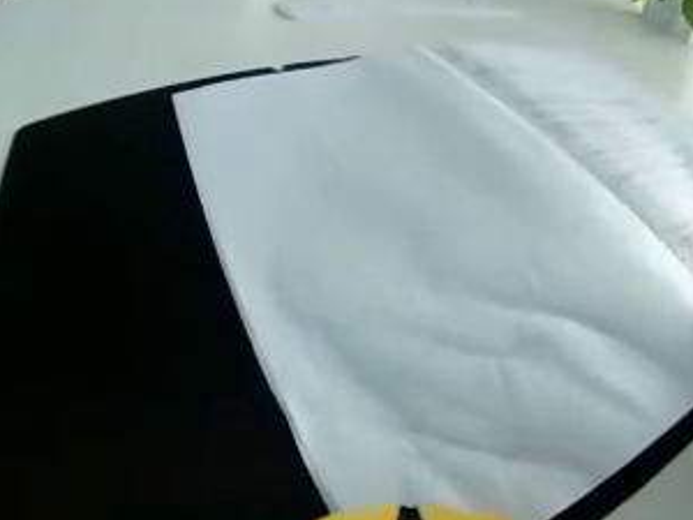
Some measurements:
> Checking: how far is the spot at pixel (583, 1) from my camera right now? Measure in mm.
702 mm from the camera.
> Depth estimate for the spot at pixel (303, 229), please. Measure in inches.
7.8 in or so.
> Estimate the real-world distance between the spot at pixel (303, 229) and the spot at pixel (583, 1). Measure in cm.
Somewhere around 79.9 cm.
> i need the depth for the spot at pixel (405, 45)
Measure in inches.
Somewhere near 14.8 in.
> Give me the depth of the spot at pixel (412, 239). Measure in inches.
Estimated at 7.7 in.
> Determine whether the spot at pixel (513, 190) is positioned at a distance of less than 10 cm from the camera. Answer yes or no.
No
